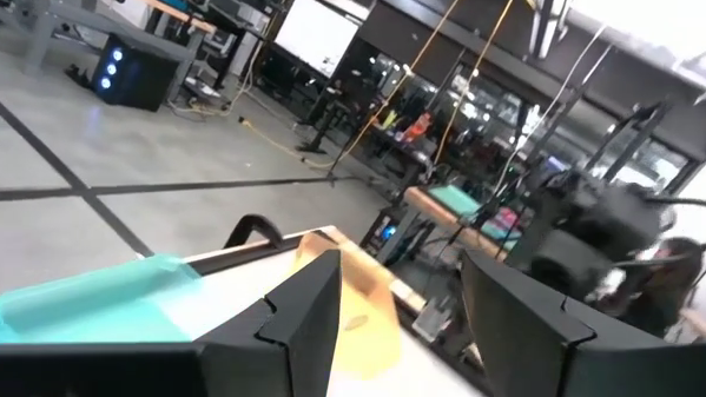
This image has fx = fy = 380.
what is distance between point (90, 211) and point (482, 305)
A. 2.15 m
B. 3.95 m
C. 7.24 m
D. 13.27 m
A. 2.15 m
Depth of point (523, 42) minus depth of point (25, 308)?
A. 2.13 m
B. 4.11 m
B. 4.11 m
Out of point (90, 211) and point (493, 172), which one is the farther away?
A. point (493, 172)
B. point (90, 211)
A. point (493, 172)
